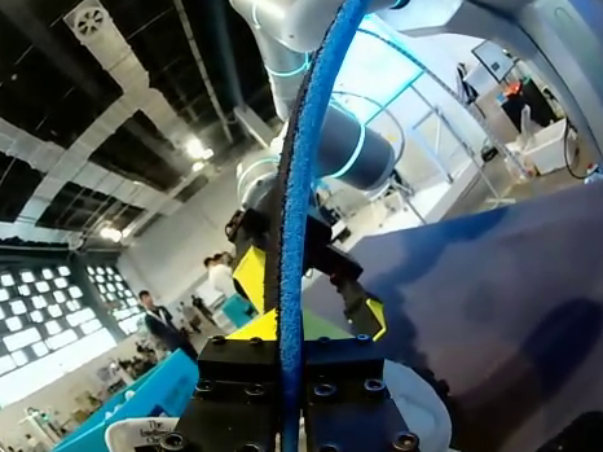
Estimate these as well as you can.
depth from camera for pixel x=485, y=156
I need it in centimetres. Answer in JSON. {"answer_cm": 271.9}
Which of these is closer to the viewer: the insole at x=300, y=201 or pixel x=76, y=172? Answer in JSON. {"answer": "insole at x=300, y=201"}
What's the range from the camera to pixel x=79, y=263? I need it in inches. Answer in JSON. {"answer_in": 232.9}
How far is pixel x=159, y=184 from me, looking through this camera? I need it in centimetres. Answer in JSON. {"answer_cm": 646.3}
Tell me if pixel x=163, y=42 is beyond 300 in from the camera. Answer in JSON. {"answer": false}
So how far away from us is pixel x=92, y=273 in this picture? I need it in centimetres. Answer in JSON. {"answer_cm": 612.6}
